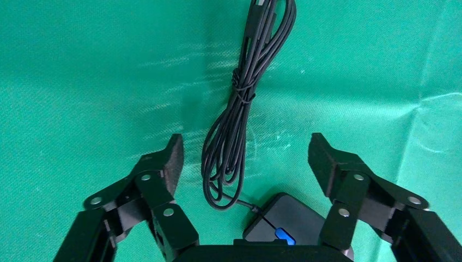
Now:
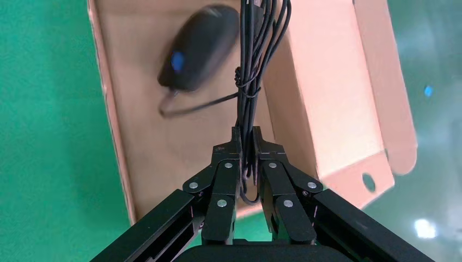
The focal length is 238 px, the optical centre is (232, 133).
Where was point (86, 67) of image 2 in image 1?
out of view
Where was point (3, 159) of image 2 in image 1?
out of view
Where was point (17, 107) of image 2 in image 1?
out of view
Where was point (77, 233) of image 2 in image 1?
out of view
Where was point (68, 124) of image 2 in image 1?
out of view
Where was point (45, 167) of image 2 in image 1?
out of view
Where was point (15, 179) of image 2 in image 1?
out of view
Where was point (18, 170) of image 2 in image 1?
out of view
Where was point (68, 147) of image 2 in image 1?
out of view
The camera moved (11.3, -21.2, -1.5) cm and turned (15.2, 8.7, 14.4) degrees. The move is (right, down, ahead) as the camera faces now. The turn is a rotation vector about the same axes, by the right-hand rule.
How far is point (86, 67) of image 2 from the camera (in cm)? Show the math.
Same point in image 1: out of view, so can't triangulate
Depth: about 21.3 cm
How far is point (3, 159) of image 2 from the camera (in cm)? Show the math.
Same point in image 1: out of view, so can't triangulate
Depth: about 18.5 cm
